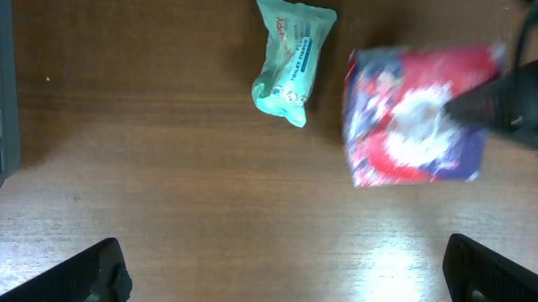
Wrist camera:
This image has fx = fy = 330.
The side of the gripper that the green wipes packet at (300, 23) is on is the right.
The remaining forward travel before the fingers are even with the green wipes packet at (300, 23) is 10 inches.
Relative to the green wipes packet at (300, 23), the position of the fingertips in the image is lower.
